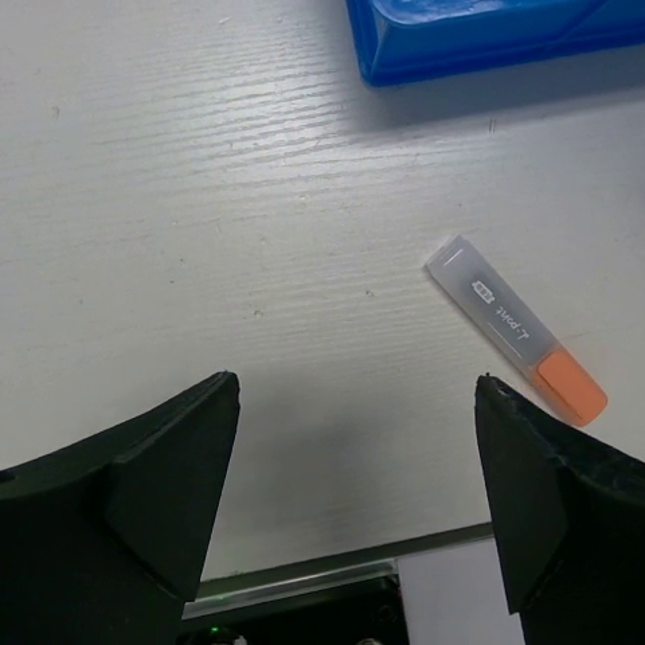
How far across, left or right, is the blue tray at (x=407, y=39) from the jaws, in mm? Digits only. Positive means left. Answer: -17
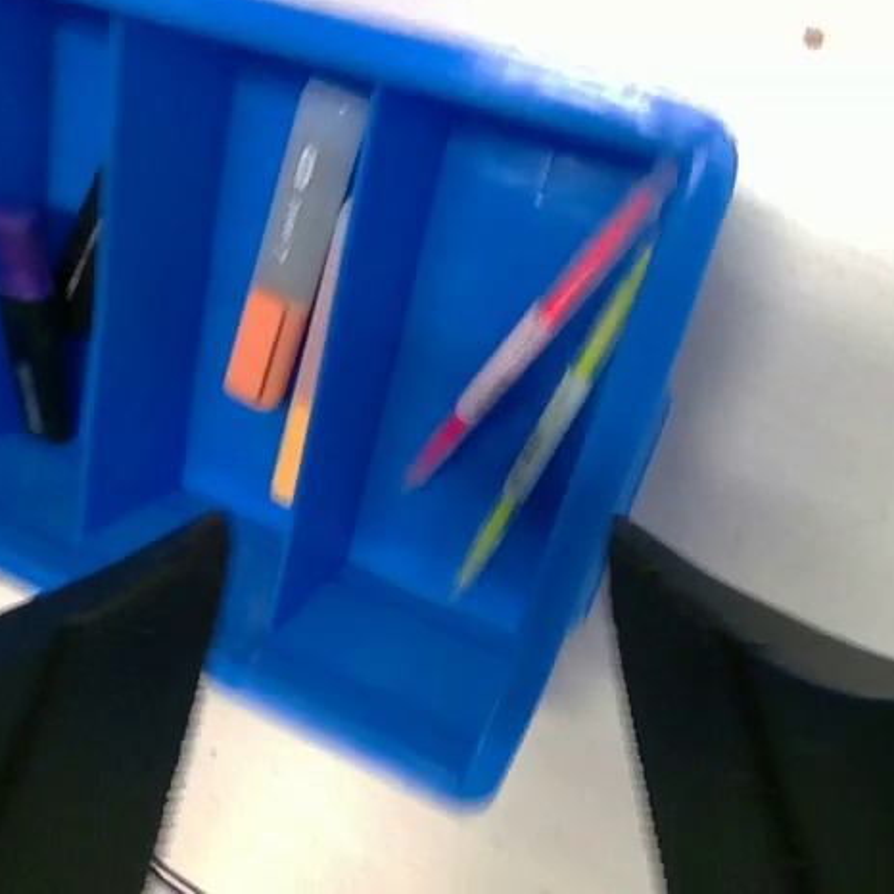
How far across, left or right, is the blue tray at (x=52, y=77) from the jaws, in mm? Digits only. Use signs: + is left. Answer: +147
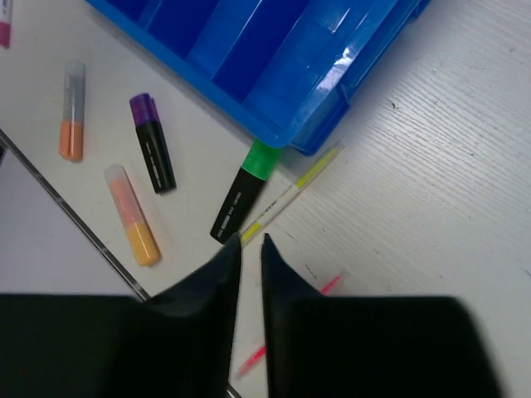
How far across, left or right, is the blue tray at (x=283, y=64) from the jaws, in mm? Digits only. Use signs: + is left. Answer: -20
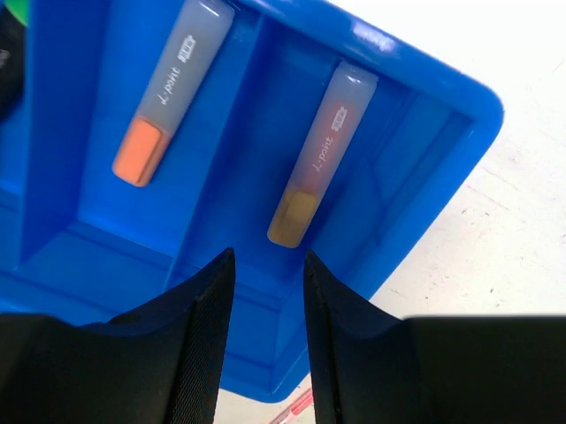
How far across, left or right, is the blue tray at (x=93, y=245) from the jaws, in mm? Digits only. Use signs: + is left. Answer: +123
